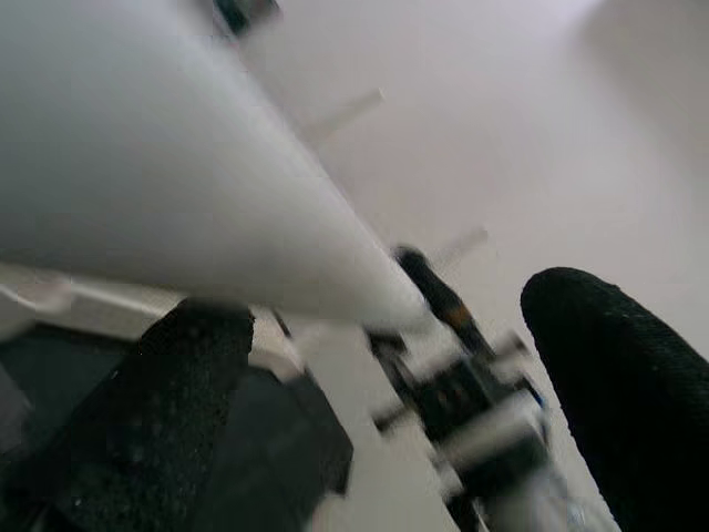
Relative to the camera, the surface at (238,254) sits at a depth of 3.3 in.
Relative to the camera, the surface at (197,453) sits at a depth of 2.8 in.
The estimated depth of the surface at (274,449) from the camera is 17.6 in.
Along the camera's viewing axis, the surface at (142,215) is 2.6 in out.
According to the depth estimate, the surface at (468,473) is 8.7 in from the camera.
